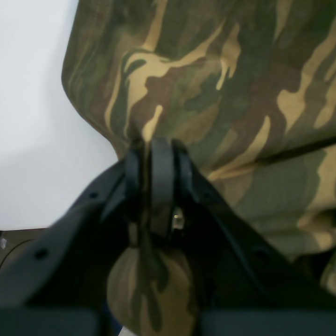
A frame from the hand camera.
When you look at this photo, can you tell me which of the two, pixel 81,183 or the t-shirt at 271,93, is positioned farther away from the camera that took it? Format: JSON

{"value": "pixel 81,183"}

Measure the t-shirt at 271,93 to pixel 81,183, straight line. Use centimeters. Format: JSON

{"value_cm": 16.5}

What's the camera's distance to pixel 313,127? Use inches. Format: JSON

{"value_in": 6.0}

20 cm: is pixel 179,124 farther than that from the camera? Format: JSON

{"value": false}

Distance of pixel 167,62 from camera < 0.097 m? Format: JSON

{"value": false}

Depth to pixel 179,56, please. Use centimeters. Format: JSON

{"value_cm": 16.2}

